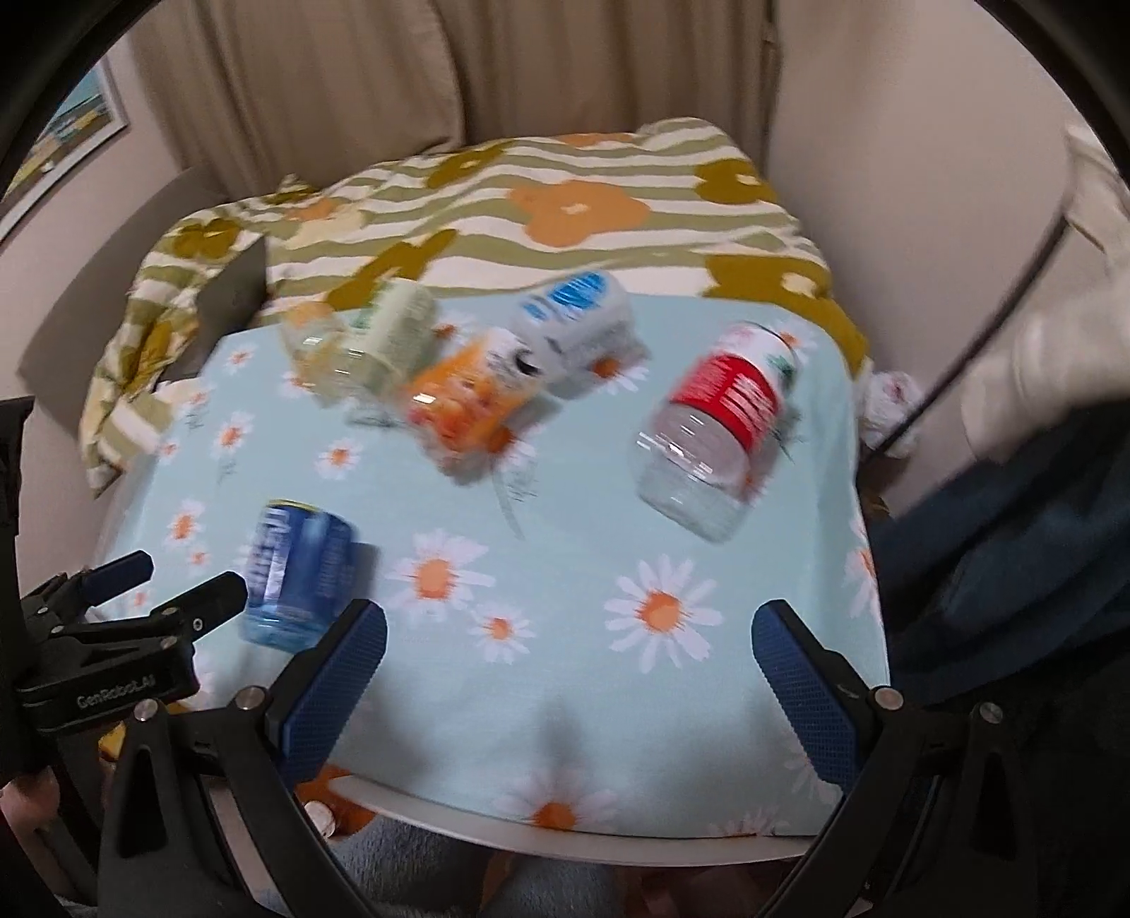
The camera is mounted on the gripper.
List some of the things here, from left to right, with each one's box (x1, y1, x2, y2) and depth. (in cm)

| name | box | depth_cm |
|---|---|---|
| striped floral blanket | [79, 119, 867, 491] | 73.8 |
| blue can | [242, 500, 357, 652] | 20.2 |
| white plastic bag | [859, 372, 923, 459] | 57.8 |

